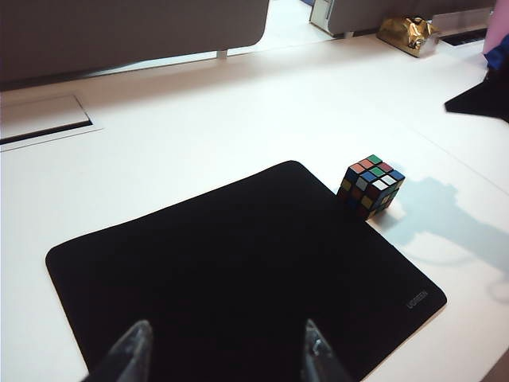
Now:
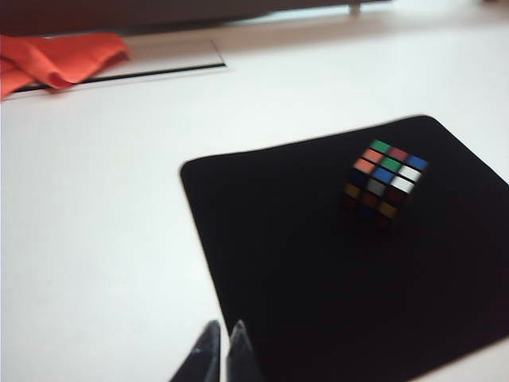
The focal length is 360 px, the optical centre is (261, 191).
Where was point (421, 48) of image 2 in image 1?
[284, 91]
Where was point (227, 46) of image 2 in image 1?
[92, 101]
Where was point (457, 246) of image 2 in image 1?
[325, 290]
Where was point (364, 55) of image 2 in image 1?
[234, 102]
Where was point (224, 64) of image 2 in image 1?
[91, 123]
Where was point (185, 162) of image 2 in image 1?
[50, 249]
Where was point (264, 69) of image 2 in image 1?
[135, 125]
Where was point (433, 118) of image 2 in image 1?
[299, 162]
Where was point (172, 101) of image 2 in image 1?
[32, 173]
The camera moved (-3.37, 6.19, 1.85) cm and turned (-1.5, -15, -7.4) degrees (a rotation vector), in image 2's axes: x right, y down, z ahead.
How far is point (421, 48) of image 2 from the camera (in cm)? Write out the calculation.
In image 1: (284, 91)
Lens distortion: small
Without the rotation = (284, 91) rotated by (1.5, 15, 7.4) degrees = (397, 85)
Shift in y = 85 - 48 = 37 px
Pixels from centre = 85 - 191 = -106 px
Depth = (focal length * move down - pixels from centre * move ahead) / shift = (360 * 6.19 - (-106) * 1.85) / 37 = (2228.4 - (-196.1)) / 37 = 2424.5 / 37 = 65.5 cm
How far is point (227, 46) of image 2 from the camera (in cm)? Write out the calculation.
In image 1: (92, 101)
Lens distortion: small
Without the rotation = (92, 101) rotated by (1.5, 15, 7.4) degrees = (208, 84)
Shift in y = 84 - 46 = 38 px
Pixels from centre = 84 - 191 = -107 px
Depth = (focal length * move down - pixels from centre * move ahead) / shift = (360 * 6.19 - (-107) * 1.85) / 38 = (2228.4 - (-197.95)) / 38 = 2426.35 / 38 = 63.9 cm
